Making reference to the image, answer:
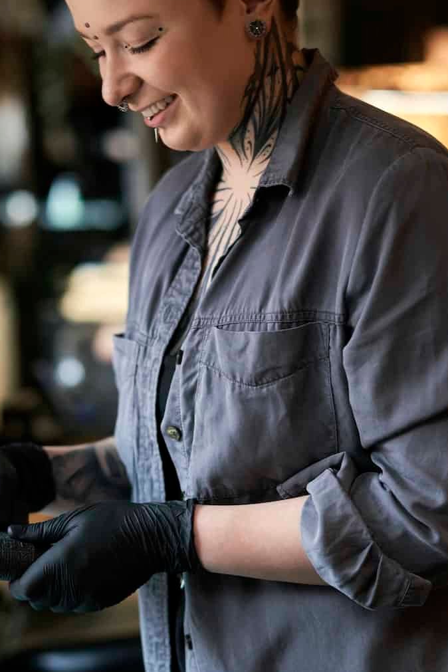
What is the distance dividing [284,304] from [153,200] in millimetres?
331

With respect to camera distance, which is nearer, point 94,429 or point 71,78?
point 94,429

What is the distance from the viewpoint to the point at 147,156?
4.57 meters

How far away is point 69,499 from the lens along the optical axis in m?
1.37

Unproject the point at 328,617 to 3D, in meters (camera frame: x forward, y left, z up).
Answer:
(1.08, -0.09, -0.23)

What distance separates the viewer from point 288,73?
1.16 meters

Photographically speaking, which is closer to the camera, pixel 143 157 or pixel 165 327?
pixel 165 327

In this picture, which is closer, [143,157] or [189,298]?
[189,298]

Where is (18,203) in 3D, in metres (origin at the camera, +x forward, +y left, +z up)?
(4.83, 0.75, 0.48)

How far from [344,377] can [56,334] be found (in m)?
3.12

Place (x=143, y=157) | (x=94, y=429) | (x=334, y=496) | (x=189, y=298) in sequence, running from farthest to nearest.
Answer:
(x=143, y=157), (x=94, y=429), (x=189, y=298), (x=334, y=496)

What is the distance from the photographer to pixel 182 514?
3.56ft

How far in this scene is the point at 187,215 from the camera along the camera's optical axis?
1.25 meters

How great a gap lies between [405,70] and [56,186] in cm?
129

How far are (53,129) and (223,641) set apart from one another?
3833 millimetres

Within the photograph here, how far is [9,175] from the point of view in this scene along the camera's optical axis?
492 cm

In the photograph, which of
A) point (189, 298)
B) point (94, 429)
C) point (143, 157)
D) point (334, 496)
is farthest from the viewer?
point (143, 157)

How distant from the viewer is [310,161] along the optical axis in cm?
111

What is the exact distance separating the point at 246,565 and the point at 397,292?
0.82ft

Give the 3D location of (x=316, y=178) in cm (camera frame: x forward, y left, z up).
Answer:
(109, -8, 13)

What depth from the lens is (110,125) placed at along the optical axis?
471 cm

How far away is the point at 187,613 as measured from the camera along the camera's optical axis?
44.8 inches

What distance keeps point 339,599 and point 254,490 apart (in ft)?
0.37
